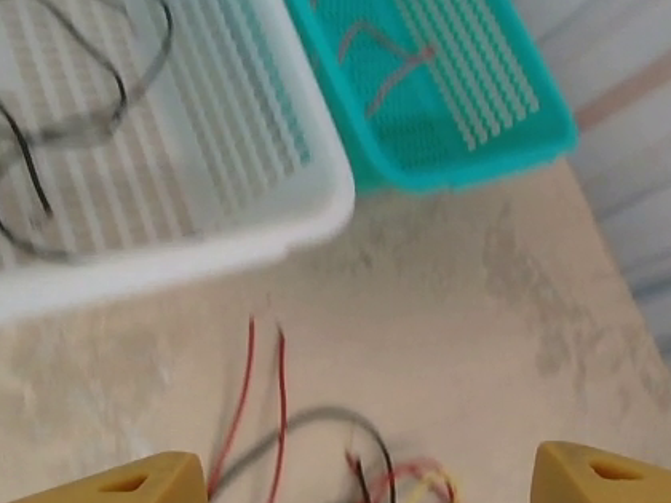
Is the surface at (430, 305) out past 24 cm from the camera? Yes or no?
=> Yes
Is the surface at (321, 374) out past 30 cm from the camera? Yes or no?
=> Yes
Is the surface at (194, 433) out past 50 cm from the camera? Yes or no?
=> No
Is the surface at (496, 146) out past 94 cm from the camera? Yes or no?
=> No
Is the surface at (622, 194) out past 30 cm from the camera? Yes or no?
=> Yes
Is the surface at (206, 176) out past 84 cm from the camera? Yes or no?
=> No
